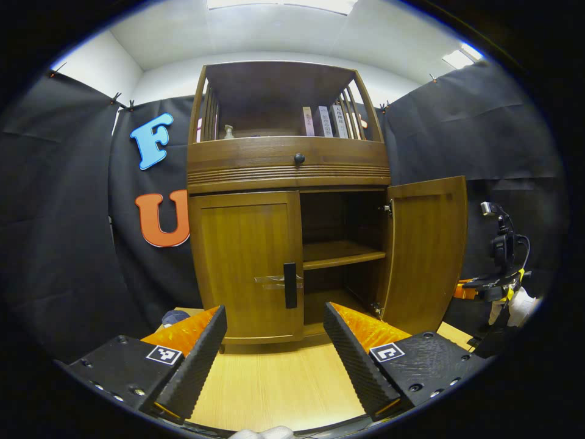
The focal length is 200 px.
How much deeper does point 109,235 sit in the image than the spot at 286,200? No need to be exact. 160mm
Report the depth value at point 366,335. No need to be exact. 93mm
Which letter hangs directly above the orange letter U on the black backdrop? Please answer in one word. F
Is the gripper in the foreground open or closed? The gripper is open.
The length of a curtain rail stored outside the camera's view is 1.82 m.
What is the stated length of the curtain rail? 1.82 m
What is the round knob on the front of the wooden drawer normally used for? It is normally used for pulling the drawer open and pushing it closed.
